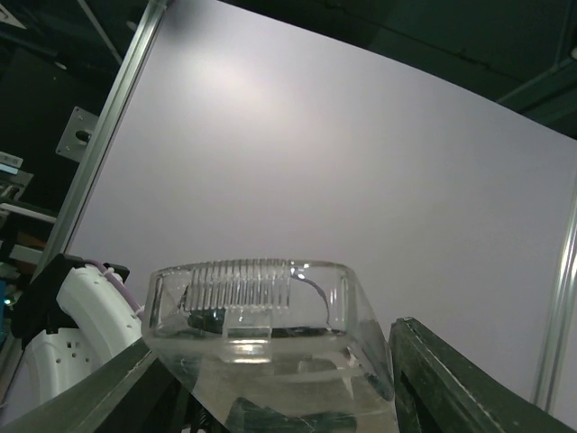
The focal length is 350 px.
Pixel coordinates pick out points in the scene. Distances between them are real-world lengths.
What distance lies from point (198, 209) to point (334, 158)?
0.294 metres

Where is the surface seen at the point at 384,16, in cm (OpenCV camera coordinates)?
(66.6, -137.4, 243.1)

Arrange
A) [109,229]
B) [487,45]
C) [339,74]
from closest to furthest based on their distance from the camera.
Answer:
1. [109,229]
2. [339,74]
3. [487,45]

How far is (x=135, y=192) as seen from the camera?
2.228 ft

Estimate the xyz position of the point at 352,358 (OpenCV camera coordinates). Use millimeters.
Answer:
(13, 30, 73)

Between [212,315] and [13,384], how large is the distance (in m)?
0.763

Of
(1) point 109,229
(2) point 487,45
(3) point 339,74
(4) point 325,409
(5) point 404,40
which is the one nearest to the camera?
(4) point 325,409

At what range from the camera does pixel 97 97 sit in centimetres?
99.6

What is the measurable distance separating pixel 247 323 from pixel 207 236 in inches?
25.06

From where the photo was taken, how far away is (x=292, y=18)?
2.632 metres

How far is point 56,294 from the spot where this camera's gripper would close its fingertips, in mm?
444

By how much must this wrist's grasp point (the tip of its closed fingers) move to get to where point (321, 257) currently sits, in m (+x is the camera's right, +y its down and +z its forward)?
(0.065, 0.052, 0.613)

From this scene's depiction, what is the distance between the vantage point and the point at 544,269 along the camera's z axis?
0.778 meters

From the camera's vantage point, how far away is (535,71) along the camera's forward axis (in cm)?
243.0

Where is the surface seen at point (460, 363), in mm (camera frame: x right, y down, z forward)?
(32, 28, 66)

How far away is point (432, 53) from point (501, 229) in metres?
2.279

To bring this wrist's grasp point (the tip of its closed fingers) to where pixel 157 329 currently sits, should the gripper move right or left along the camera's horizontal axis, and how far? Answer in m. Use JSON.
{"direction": "left", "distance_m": 0.027}

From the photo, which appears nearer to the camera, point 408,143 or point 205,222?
point 205,222

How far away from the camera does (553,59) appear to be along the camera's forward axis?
2.282 m

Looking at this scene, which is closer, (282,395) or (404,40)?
(282,395)

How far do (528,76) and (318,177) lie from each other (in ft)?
8.474

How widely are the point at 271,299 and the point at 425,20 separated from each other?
2785mm

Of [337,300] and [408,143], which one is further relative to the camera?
[408,143]

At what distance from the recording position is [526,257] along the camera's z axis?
77.4 cm

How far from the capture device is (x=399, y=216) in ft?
2.419

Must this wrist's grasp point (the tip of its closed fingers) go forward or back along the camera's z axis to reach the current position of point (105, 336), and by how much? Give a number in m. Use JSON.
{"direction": "forward", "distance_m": 0.277}

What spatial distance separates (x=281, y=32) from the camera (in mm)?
753
